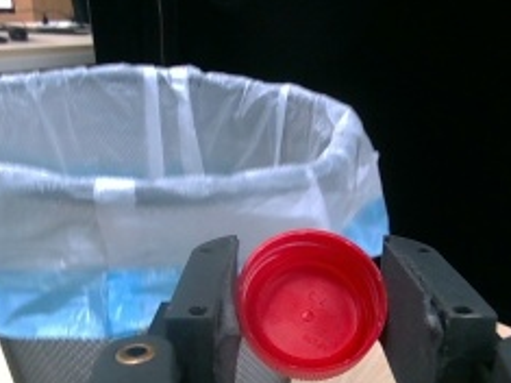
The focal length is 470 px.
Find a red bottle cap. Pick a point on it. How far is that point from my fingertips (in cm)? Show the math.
Where the fingertips would meet: pixel (308, 273), depth ~ 11.2 cm
Red bottle cap: pixel (312, 292), depth ~ 10.6 cm
Forward = object depth - fingertip depth = 10.6 - 11.2 = -0.6 cm
Right of the fingertips ~ 0.0 cm
Down from the fingertips ~ 0.4 cm
Straight-line distance = sqrt(forward**2 + right**2 + down**2) = sqrt((-0.6)**2 + 0.0**2 + 0.4**2) = 0.7 cm
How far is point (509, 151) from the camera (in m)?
1.131
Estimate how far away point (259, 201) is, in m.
0.184
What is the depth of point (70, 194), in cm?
17.0
